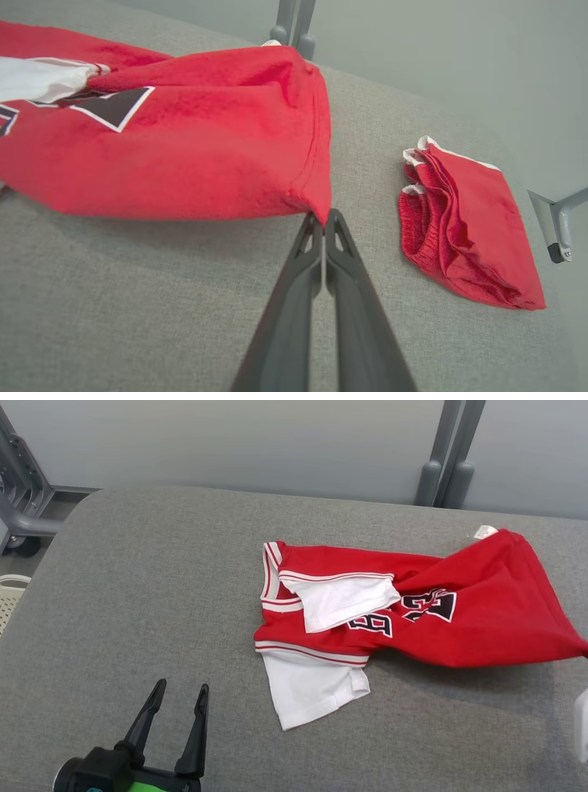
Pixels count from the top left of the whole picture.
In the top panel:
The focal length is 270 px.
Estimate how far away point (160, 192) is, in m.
0.16
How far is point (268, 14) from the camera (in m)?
0.61
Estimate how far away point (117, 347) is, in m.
0.18
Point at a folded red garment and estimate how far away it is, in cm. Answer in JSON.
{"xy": [466, 217], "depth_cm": 24.6}
